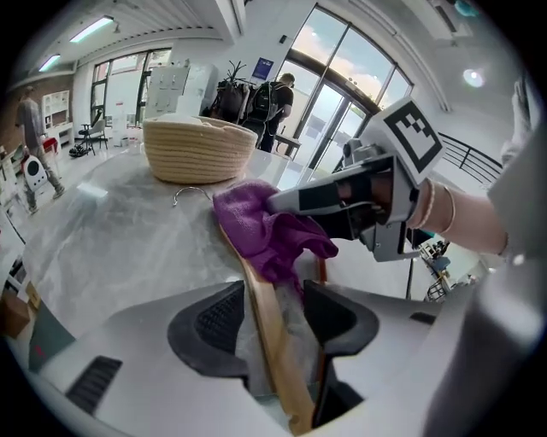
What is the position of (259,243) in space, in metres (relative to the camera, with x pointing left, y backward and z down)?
(0.012, -0.119, 0.024)

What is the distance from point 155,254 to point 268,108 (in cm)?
176.8

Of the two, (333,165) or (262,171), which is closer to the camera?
(262,171)

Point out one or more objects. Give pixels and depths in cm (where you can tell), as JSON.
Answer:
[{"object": "woven basket", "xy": [197, 149], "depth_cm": 15.9}, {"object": "cloth", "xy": [264, 226], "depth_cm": 12.4}, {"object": "pale wooden pole", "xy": [271, 340]}, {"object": "small metal hook", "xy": [193, 188], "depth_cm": 18.8}]

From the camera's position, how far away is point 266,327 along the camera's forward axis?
0.280 feet

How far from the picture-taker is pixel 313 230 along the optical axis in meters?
0.12

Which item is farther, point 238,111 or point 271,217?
point 238,111

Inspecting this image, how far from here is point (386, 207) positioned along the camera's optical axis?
0.280 ft

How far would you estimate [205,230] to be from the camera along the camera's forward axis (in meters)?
0.14

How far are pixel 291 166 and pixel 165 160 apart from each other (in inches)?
18.53

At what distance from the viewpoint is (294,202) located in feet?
0.40

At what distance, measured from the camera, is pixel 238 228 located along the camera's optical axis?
0.12m

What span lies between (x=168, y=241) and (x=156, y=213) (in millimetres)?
48

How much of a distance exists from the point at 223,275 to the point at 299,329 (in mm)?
87

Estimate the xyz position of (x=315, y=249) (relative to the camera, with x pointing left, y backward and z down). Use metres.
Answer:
(-0.044, -0.125, 0.032)

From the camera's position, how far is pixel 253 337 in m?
0.08

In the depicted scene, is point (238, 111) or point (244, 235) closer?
point (244, 235)

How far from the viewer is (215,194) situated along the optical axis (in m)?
0.14
